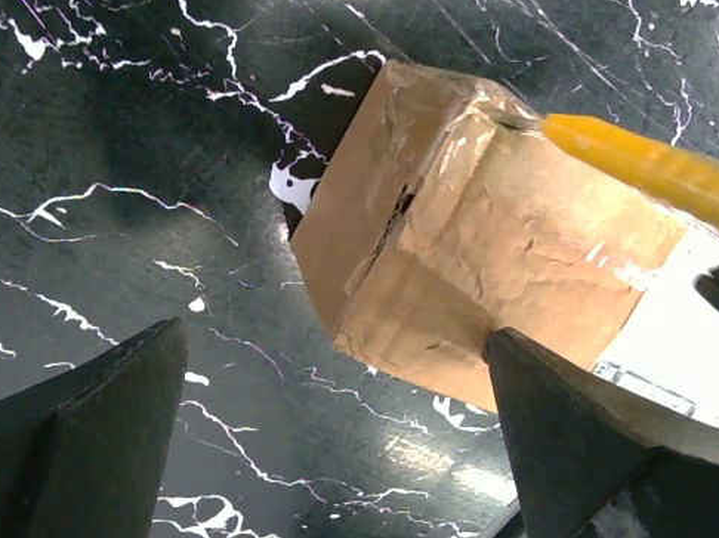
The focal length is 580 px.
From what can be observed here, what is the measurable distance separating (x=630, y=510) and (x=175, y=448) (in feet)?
0.657

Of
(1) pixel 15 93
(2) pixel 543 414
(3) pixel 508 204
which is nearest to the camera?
(2) pixel 543 414

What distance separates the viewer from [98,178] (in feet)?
0.598

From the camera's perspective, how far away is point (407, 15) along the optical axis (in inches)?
7.11

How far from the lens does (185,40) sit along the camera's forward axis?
0.170 metres

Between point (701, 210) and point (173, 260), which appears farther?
point (173, 260)

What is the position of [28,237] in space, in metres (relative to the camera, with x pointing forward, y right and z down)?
(0.186, -0.109, -0.010)

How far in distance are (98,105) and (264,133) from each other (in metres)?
0.051

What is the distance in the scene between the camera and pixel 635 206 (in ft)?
0.457

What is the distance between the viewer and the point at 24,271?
0.625 ft

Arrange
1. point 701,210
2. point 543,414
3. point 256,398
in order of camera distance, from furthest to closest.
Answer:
point 256,398 → point 543,414 → point 701,210

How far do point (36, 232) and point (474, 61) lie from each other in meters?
0.155

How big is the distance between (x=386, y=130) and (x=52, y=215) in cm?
11.3

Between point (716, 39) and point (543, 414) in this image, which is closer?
point (543, 414)

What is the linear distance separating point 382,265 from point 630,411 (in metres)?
0.060

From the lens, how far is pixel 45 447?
0.251 feet

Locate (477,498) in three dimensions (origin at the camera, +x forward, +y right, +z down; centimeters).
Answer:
(29.4, 6.0, 11.7)

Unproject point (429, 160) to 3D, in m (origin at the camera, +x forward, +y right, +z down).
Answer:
(0.123, 0.015, -0.023)

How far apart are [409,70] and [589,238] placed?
2.77 inches

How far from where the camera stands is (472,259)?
0.446ft

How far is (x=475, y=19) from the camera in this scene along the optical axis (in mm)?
186

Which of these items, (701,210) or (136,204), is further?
(136,204)

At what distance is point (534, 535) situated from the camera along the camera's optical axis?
0.377ft
